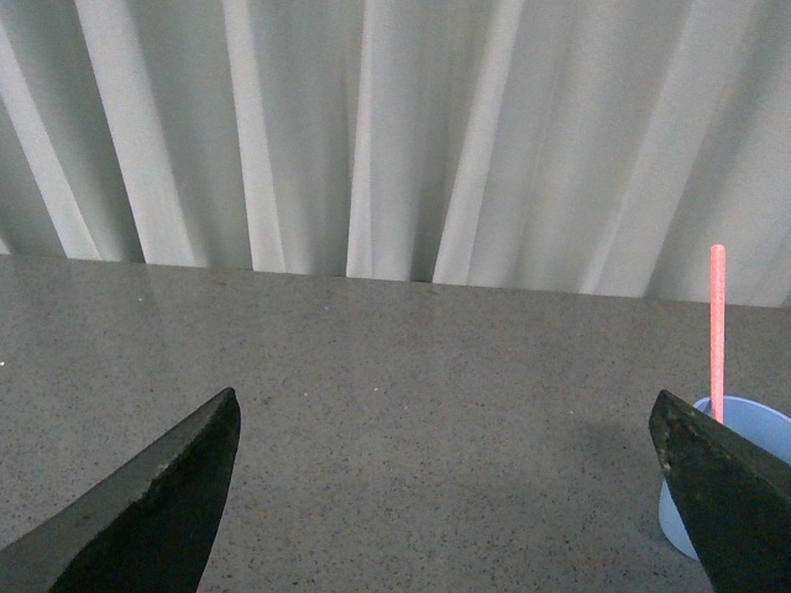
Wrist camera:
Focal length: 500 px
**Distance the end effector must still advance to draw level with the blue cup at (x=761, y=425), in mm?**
Roughly 173 millimetres

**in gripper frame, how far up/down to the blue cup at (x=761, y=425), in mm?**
Down 173 millimetres

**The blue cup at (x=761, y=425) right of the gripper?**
Yep

